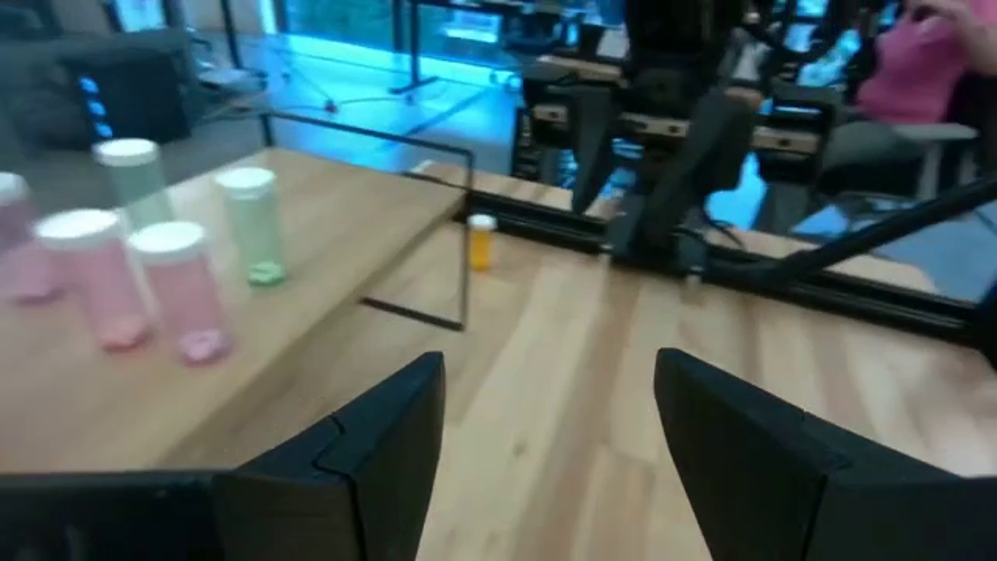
**Question:** Considering the pink medicine bottle seen at [28, 279] and the pale green medicine bottle seen at [246, 184], which is closer to the gripper's fingertip position? Format: JSON
**Answer:** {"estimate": "pale green medicine bottle"}

**Question:** Please indicate whether the white cap seen at [73, 231] is to the right or left of the gripper jaws in the image. Format: JSON
**Answer:** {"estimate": "left"}

**Question:** Is the gripper's fingertip position short of the white cap seen at [73, 231] after moving 7 inches forward? Format: JSON
**Answer:** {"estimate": false}

